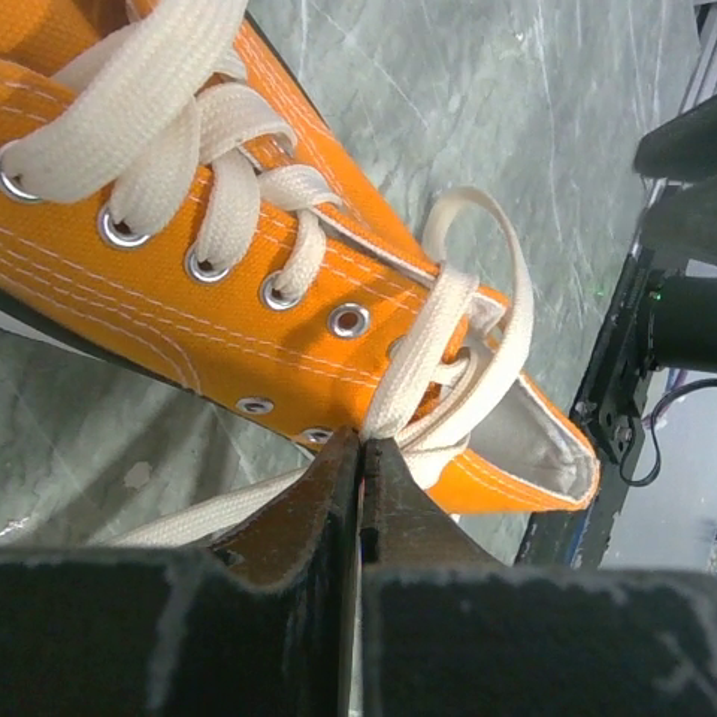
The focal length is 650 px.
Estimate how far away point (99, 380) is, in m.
0.153
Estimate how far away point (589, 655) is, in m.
0.031
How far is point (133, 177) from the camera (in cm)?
10.1
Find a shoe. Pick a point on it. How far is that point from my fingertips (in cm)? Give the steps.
Where the fingertips would meet: pixel (366, 438), depth ≈ 14.9 cm
Shoe: pixel (61, 163), depth ≈ 9.1 cm
Ahead = object depth - fingertip depth = 9.1 - 14.9 = -5.8 cm
Right of the fingertips ≈ -4.1 cm
Down from the fingertips ≈ -4.6 cm
Distance = √(ahead² + right² + down²) = √((-5.8)² + (-4.1)² + (-4.6)²) = 8.5 cm
